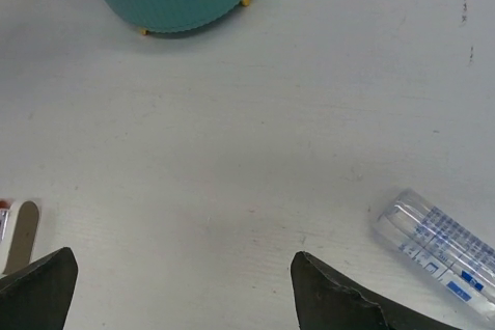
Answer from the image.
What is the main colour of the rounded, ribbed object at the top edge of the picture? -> Teal green
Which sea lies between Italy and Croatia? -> The Adriatic Sea lies between Italy and Croatia.
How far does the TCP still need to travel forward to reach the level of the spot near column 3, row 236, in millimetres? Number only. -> 98
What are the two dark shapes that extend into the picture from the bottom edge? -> The gripper's fingers
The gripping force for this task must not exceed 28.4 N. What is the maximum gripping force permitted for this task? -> The maximum permitted gripping force is 28.4 N.
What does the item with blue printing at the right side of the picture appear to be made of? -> It appears to be made of clear plastic.
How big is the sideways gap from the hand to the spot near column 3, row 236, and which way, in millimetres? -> left 142
